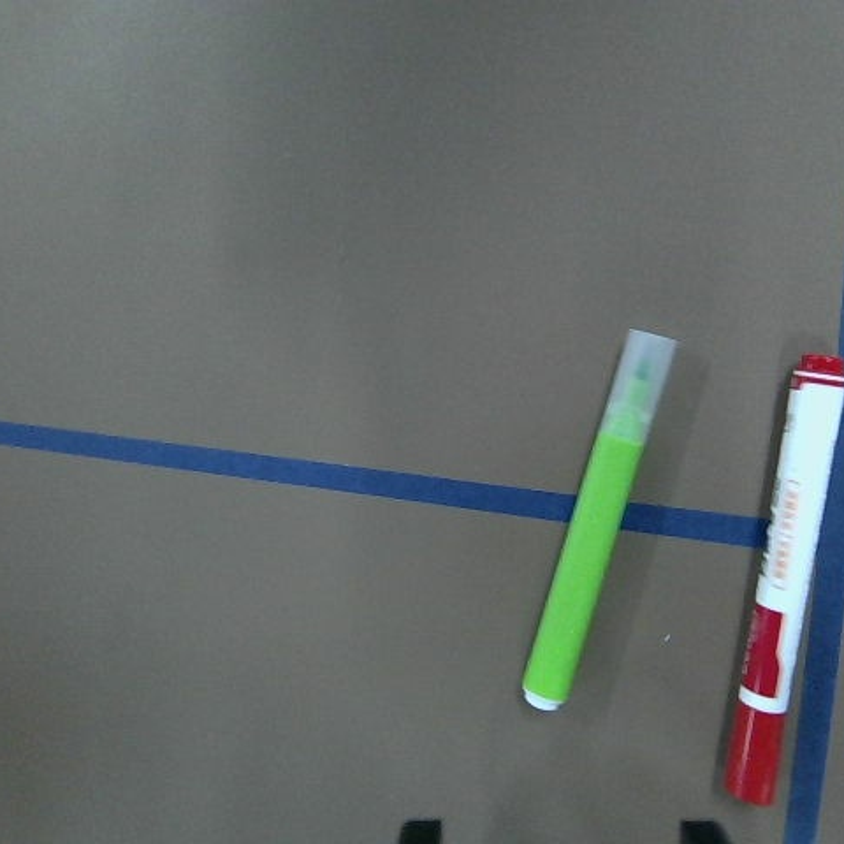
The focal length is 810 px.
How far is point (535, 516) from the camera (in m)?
0.287
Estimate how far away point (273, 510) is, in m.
0.314
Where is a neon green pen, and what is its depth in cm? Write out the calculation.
Pixel: (647, 356)
Edge pixels: (538, 707), (653, 335)
Size in the image = sqrt((653 - 538)^2 + (707 - 335)^2) = 389 px
True size: about 13.4 cm
Depth = focal length * true size / size in the image = 810 * 13.4 / 389 = 27.9 cm
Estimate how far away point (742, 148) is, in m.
0.261
